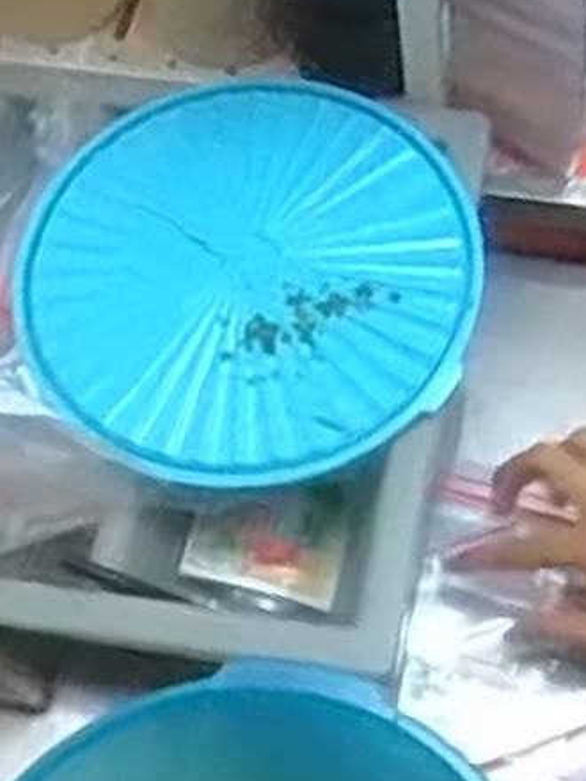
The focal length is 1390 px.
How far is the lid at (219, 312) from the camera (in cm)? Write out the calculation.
Opposite edges: (13, 279), (486, 279)
True span ≈ 21.4 cm
Span in the image = 486 - 13 = 473 px
Distance from the camera = focal length * true span / span in the image = 1390 * 21.4 / 473 = 62.9 cm
